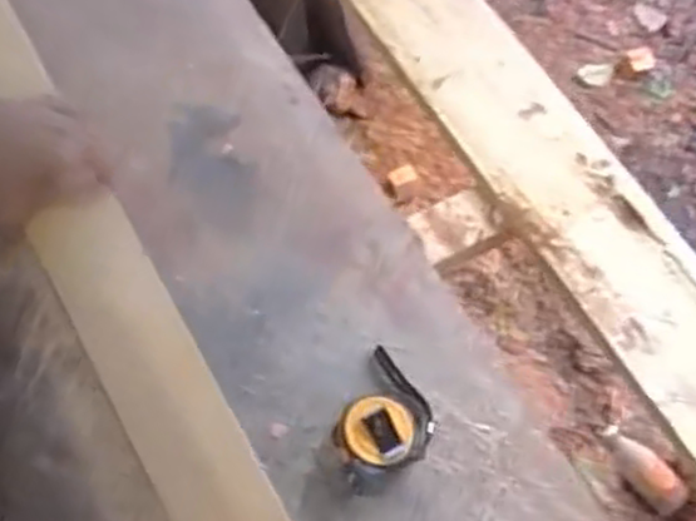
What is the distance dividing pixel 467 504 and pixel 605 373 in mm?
1098

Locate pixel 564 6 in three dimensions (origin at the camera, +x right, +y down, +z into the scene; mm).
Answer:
(484, -572, 2075)

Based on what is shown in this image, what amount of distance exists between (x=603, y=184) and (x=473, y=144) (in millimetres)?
135

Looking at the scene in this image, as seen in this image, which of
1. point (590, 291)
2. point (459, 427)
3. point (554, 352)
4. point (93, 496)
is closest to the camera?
point (93, 496)

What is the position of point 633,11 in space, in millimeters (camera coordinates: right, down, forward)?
(649, -571, 2127)

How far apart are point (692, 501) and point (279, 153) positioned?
1174 mm

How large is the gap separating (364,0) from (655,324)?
1.435ft

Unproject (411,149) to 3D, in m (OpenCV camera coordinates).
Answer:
(0.128, -0.228, 1.858)

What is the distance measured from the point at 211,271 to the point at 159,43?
0.219 meters

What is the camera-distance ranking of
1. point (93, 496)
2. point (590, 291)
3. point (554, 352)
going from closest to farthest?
point (93, 496)
point (590, 291)
point (554, 352)

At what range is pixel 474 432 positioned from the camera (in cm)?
72.7

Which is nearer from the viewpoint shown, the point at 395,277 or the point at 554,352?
the point at 395,277

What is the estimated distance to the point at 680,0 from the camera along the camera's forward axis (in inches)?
85.71

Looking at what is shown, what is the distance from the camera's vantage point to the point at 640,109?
201.8 centimetres

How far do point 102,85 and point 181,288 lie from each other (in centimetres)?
19.1

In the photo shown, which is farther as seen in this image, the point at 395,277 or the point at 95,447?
the point at 395,277

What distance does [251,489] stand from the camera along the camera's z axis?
59.8 centimetres

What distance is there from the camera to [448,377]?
0.747 metres

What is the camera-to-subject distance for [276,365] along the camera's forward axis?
0.717 metres

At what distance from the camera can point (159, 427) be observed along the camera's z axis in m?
0.608

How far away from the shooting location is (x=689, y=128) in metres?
2.015

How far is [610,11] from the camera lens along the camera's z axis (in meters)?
2.099
